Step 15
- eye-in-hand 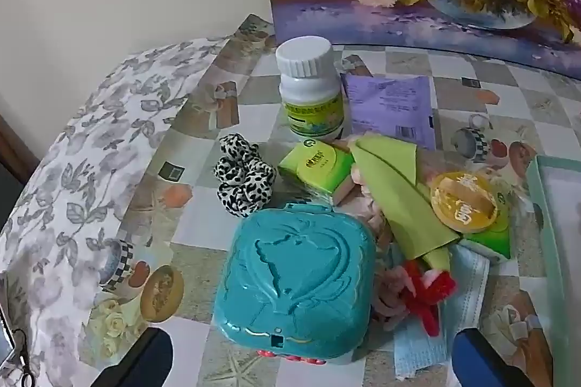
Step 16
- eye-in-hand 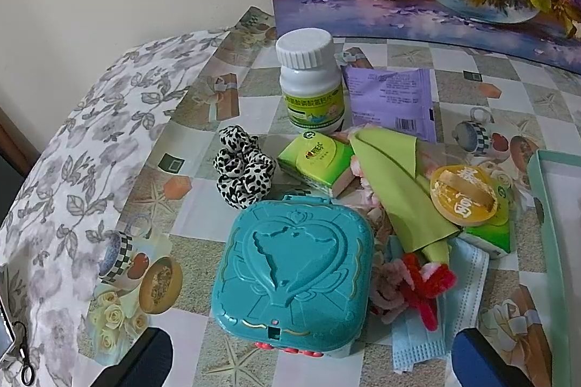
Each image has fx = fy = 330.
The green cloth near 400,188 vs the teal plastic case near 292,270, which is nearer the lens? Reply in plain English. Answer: The teal plastic case is nearer the lens.
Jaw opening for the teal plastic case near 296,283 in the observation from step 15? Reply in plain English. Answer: Close to 8.2cm.
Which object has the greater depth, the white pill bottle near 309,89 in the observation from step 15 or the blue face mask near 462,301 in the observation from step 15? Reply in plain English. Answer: The white pill bottle is the farther one.
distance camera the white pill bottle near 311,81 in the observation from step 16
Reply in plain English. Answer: Roughly 26.9cm from the viewpoint.
